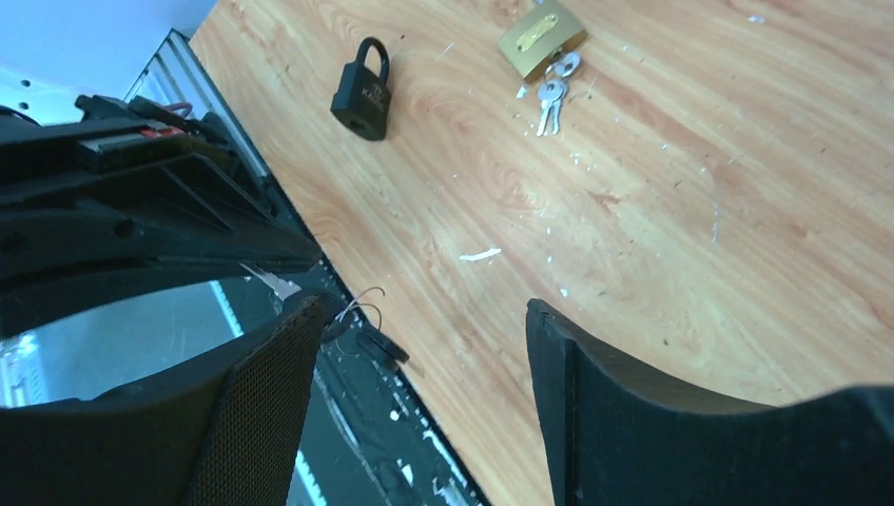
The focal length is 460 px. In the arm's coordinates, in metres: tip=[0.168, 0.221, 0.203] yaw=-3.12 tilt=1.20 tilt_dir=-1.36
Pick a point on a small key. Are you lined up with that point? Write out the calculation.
Small key: at (550, 92)
Going straight down, the gripper lands at: (558, 348)
Offset right in the picture ~ 0.011 m
Offset up in the picture ~ 0.193 m
Picture right, in the arm's axes = (cos(yaw), sin(yaw)) = (cos(-3.12), sin(-3.12)) = (-1.000, -0.022)
Picture up, in the arm's axes = (-sin(yaw), cos(yaw)) = (0.022, -1.000)
Move = offset right * picture right + offset up * picture up = 0.011 * (-1.000, -0.022) + 0.193 * (0.022, -1.000) = (-0.007, -0.193) m
Target = tip + move = (0.168, 0.221) + (-0.007, -0.193) = (0.161, 0.028) m
Distance to move = sqrt((-0.007)**2 + (-0.193)**2) = 0.193 m
Lined up (within 0.02 m)? 0.193 >= 0.02, so no
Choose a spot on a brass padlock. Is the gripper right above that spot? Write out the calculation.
Brass padlock: at (547, 34)
Going straight down, the gripper lands at: (558, 348)
Offset right in the picture ~ 0.015 m (measured parallel to the ground, though from here the point appears left of the landing spot)
Offset up in the picture ~ 0.235 m
Picture right, in the arm's axes = (cos(yaw), sin(yaw)) = (cos(-3.12), sin(-3.12)) = (-1.000, -0.022)
Picture up, in the arm's axes = (-sin(yaw), cos(yaw)) = (0.022, -1.000)
Move = offset right * picture right + offset up * picture up = 0.015 * (-1.000, -0.022) + 0.235 * (0.022, -1.000) = (-0.010, -0.235) m
Target = tip + move = (0.168, 0.221) + (-0.010, -0.235) = (0.158, -0.014) m
Distance to move = sqrt((-0.010)**2 + (-0.235)**2) = 0.235 m
Lined up (within 0.02 m)? 0.235 >= 0.02, so no
